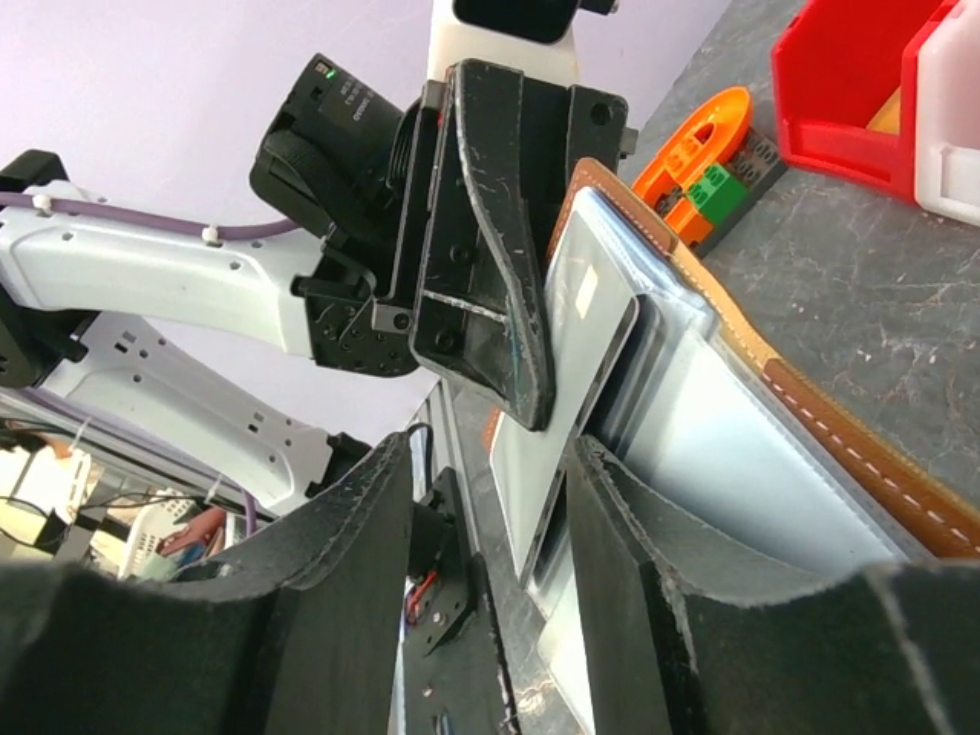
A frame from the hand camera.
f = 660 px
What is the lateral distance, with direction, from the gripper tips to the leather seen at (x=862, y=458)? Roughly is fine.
Right 5 cm.
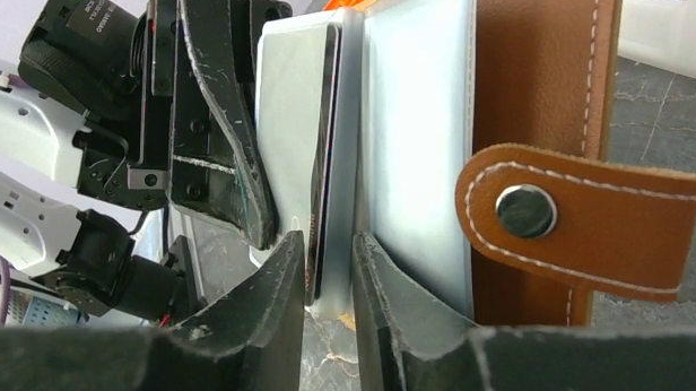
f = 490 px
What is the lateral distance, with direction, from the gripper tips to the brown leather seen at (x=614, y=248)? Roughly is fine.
Right 5 cm.
